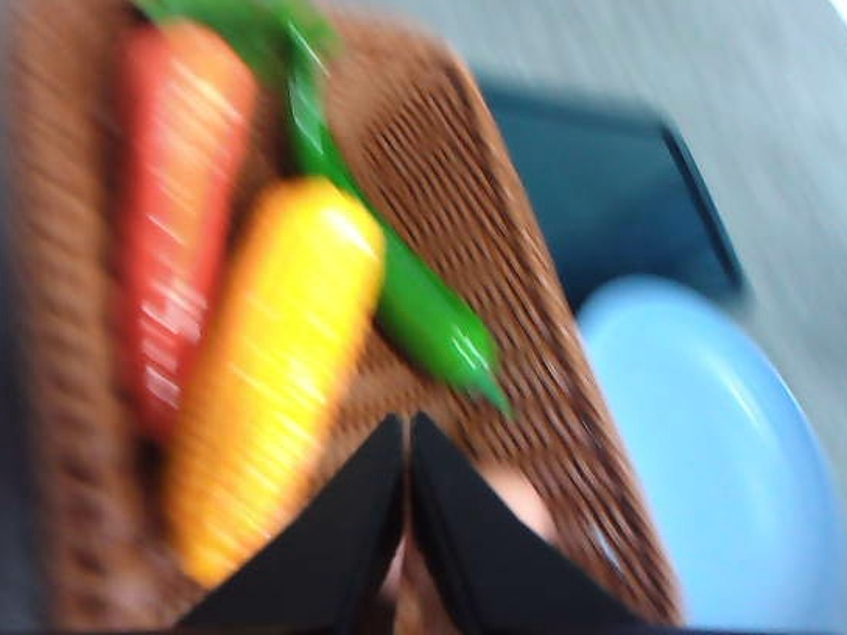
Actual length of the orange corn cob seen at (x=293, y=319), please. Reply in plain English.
Based on the photo, the length of the orange corn cob seen at (x=293, y=319) is estimated at 136 millimetres.
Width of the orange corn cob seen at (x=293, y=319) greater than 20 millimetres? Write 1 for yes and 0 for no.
1
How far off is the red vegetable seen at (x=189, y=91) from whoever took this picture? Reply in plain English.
The range from the camera to the red vegetable seen at (x=189, y=91) is 240 millimetres.
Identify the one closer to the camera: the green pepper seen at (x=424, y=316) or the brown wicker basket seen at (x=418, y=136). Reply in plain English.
In the depth comparison of the green pepper seen at (x=424, y=316) and the brown wicker basket seen at (x=418, y=136), the closer one is the green pepper.
